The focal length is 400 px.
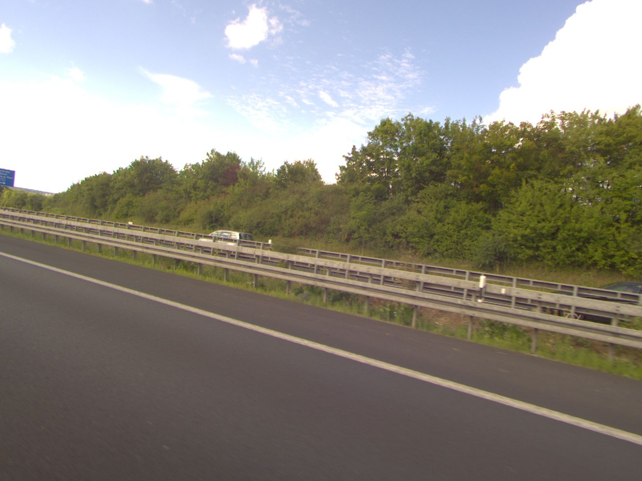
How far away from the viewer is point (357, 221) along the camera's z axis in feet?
117

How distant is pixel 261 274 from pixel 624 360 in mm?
9135

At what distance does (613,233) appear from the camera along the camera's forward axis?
79.9ft

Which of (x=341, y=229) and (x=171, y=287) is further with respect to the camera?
(x=341, y=229)

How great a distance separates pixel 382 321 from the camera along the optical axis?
933cm

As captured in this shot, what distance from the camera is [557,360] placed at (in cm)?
732

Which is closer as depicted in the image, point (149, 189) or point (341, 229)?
point (341, 229)

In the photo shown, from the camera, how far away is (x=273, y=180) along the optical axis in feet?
164

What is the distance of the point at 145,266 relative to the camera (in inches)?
576

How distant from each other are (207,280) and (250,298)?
3.34 metres

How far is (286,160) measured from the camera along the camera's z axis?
50162 millimetres

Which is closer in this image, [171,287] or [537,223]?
[171,287]

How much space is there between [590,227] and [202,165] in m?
49.4

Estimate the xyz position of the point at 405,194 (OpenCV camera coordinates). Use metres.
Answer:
(7.84, -4.10, 36.44)

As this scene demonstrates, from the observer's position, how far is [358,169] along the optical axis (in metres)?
39.8

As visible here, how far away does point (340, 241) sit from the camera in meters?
37.6

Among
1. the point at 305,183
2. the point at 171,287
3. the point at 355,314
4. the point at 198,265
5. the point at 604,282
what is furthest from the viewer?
the point at 305,183

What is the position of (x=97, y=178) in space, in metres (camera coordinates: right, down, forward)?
(-44.52, -11.80, 82.17)

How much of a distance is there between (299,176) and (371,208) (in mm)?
17087

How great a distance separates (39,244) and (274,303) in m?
14.4

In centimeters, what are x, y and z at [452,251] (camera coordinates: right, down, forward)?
(1035, 85, 3056)

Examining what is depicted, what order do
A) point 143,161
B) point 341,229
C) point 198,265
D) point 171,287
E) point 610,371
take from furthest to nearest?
point 143,161, point 341,229, point 198,265, point 171,287, point 610,371

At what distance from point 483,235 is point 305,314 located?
24977 mm
